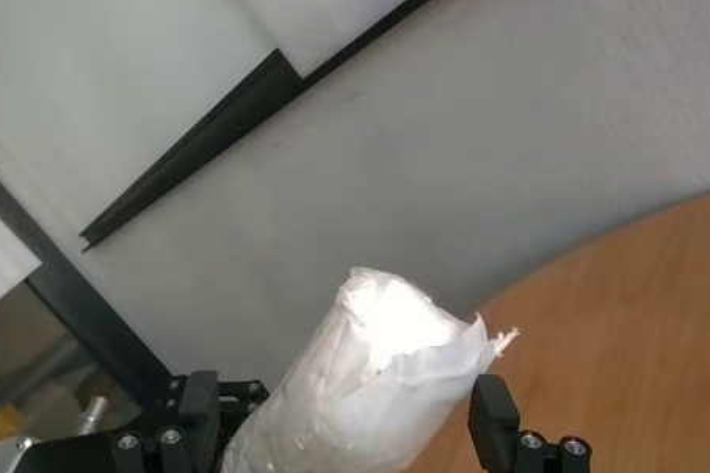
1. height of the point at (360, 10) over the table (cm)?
27 cm
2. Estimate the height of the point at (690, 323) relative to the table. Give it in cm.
0 cm
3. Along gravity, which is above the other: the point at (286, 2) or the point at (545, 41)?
the point at (286, 2)
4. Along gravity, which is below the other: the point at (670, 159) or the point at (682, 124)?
the point at (670, 159)
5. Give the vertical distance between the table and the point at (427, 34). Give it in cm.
22 cm
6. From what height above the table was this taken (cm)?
25 cm
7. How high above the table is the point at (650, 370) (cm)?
0 cm
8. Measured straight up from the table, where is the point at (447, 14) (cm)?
22 cm
